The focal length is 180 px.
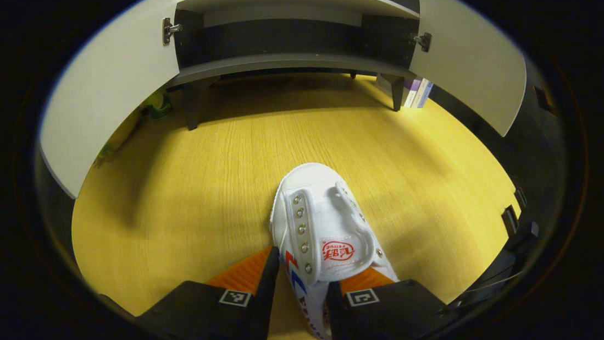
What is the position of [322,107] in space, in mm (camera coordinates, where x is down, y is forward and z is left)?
(-152, 349, -45)

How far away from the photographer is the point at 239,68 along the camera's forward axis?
0.203 m

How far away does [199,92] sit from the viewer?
243mm

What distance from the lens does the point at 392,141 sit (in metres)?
0.293

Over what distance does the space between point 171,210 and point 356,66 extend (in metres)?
0.377

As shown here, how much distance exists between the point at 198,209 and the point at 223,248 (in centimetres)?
6.5

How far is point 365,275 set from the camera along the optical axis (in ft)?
0.303

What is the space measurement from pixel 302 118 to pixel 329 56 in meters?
0.148

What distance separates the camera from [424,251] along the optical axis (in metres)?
0.156

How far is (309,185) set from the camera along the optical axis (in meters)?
0.174

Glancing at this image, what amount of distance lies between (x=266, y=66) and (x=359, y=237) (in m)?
0.266

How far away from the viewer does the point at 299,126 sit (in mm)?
298

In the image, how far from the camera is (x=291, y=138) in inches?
10.82

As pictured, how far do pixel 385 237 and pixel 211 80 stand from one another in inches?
14.58

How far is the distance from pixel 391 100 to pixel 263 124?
1.217 feet

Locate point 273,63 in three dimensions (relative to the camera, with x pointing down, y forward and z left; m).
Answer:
(-0.177, 0.212, 0.041)

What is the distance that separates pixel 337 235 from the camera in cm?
12.6

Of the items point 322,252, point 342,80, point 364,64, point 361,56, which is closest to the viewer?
point 322,252

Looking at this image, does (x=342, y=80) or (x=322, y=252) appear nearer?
(x=322, y=252)

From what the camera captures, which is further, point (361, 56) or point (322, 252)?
point (361, 56)

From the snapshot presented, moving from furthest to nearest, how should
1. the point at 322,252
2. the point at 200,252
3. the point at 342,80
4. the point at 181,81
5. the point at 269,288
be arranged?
the point at 342,80 → the point at 181,81 → the point at 200,252 → the point at 322,252 → the point at 269,288

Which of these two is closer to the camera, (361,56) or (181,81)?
(181,81)

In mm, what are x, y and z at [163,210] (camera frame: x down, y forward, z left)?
(61, 172, 181)
